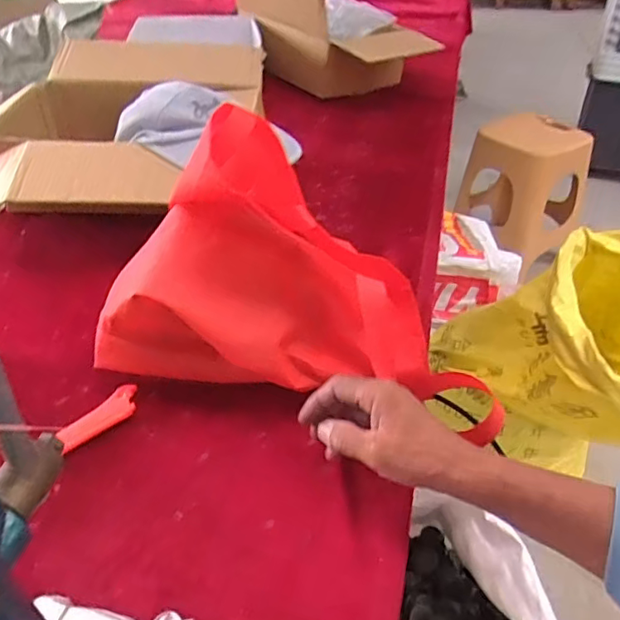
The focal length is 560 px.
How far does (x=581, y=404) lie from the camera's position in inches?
33.98

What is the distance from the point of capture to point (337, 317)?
0.536 m

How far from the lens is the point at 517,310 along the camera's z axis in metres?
1.033

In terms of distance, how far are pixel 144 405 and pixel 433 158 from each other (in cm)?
70.7

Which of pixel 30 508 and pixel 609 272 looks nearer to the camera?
pixel 30 508

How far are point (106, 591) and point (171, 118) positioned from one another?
579 millimetres

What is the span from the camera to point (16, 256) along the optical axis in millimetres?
733

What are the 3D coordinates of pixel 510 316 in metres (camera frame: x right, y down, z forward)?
(0.377, 0.012, 1.045)

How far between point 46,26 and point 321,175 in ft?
2.152

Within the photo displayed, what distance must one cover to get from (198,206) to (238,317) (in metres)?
0.126

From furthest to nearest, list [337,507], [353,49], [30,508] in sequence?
[353,49], [337,507], [30,508]

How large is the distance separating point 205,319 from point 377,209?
43.2cm

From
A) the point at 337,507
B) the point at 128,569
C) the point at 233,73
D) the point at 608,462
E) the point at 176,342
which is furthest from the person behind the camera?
the point at 608,462

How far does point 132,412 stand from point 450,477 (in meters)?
0.298

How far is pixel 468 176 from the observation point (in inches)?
79.23

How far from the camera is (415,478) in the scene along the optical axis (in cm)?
41.0

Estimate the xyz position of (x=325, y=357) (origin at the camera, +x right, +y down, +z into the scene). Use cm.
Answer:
(1.5, 4.6, 53.1)

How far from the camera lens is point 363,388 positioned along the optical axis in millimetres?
449

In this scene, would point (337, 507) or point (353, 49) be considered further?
point (353, 49)

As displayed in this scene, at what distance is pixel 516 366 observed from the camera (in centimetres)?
104.6

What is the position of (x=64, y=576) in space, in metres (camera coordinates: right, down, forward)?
(-0.184, 0.199, 0.415)

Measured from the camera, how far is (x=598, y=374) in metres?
0.778

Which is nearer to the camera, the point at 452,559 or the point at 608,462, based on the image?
the point at 452,559
